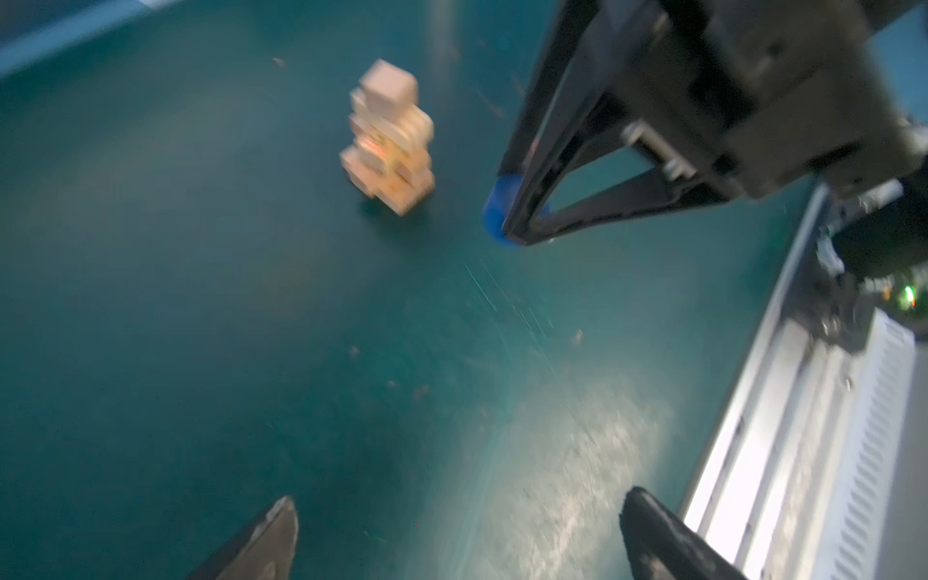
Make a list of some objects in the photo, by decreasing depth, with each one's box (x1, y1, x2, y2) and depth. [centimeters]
- wooden block: [377, 170, 434, 216], 29.7 cm
- wooden block: [405, 169, 435, 190], 29.6 cm
- wooden block: [340, 145, 384, 198], 28.5 cm
- wooden block: [395, 148, 431, 181], 27.3 cm
- wooden block: [355, 133, 401, 174], 25.9 cm
- wooden block: [350, 88, 434, 153], 25.1 cm
- wooden block: [360, 59, 418, 123], 23.4 cm

